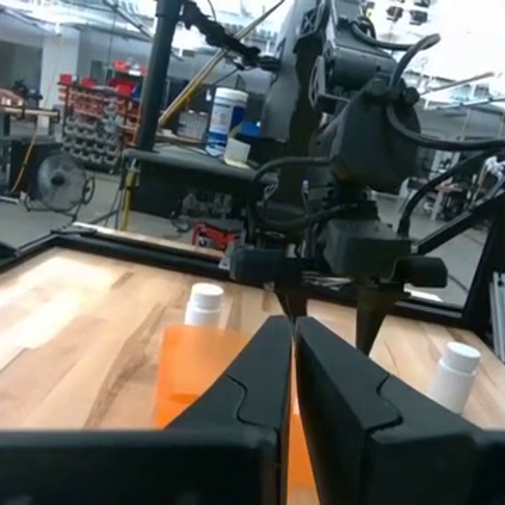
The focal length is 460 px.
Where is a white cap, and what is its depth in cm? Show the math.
Position in the image: (459, 358)
Edge pixels: (445, 350), (477, 364)
Span in pixels = √((477 - 445)² + (364 - 350)²) = 35 px
Actual span ≈ 3.2 cm
Distance = focal length · actual span / span in pixels = 460 · 3.2 / 35 = 42.1 cm
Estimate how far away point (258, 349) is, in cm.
8.5
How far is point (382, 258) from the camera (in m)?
0.355
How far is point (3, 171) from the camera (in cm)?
381.0
